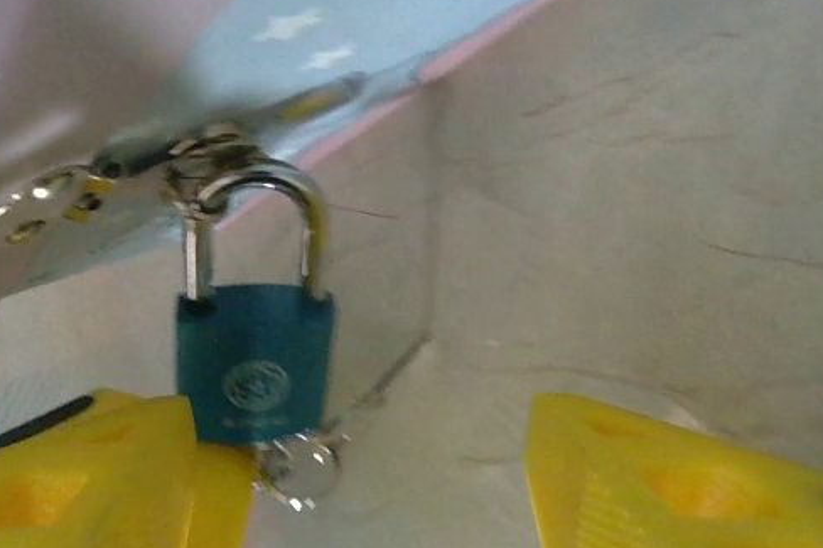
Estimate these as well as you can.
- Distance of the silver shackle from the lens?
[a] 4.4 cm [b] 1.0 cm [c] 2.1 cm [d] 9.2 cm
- d
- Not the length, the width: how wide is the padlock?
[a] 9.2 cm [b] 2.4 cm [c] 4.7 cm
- b
